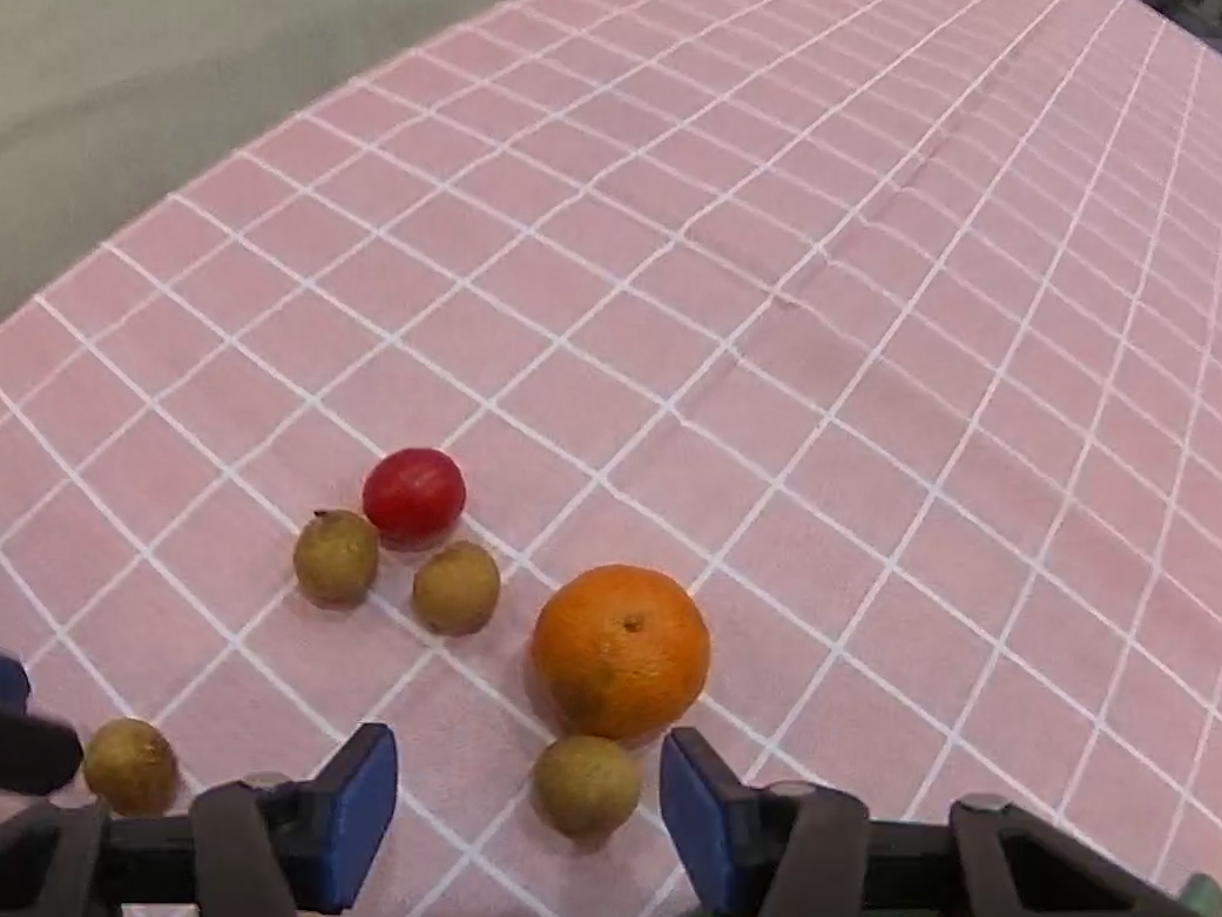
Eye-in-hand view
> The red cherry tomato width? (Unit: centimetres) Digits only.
3.0
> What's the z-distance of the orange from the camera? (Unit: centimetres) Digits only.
21.8
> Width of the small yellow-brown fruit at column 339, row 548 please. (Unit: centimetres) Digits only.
2.4
